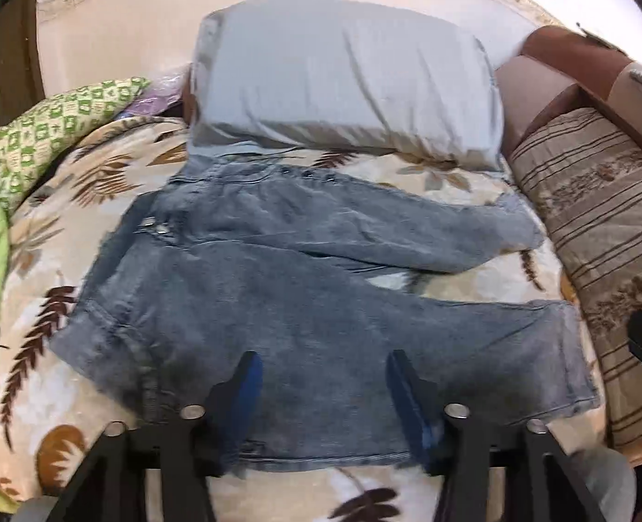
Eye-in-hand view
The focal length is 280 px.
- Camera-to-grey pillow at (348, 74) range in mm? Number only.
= 434
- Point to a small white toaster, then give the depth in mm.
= Not found
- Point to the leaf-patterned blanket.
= (103, 176)
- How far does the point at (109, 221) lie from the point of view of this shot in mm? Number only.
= 332
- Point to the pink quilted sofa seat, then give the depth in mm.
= Not in the image
